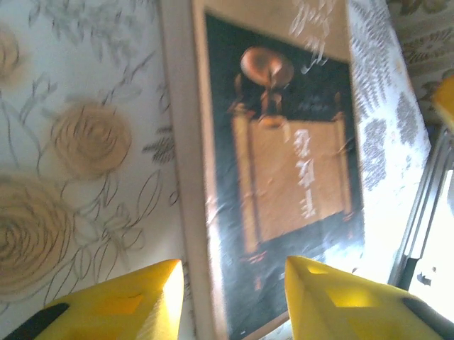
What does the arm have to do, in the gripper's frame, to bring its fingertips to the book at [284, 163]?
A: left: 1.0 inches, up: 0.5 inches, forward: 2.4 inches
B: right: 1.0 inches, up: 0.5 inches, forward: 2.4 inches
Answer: B: right: 1.0 inches, up: 0.5 inches, forward: 2.4 inches
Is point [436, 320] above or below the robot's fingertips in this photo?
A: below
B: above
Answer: A: below
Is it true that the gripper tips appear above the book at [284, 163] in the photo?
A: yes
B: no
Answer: B: no
